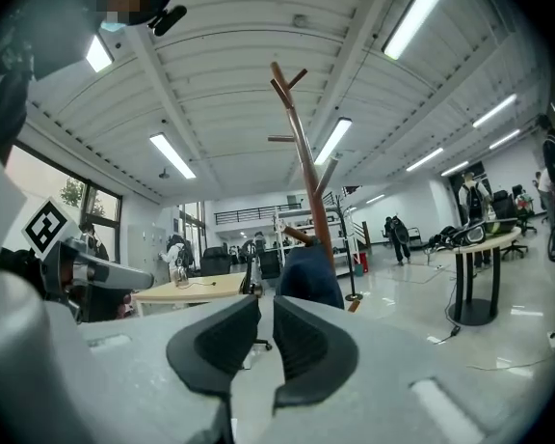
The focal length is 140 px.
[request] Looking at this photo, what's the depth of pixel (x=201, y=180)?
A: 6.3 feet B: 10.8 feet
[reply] B: 10.8 feet
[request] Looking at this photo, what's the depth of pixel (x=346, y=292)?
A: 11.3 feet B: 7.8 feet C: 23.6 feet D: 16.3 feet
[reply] B: 7.8 feet
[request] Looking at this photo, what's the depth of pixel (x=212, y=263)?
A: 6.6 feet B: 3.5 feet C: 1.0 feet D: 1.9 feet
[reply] A: 6.6 feet
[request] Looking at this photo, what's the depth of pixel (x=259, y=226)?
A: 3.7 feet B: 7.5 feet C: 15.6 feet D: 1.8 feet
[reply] C: 15.6 feet
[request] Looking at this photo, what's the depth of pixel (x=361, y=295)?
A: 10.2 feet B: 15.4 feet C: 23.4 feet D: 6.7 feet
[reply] D: 6.7 feet
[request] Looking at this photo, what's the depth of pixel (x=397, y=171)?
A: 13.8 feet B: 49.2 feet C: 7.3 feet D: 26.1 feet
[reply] A: 13.8 feet
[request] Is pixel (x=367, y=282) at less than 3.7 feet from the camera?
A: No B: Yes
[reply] A: No
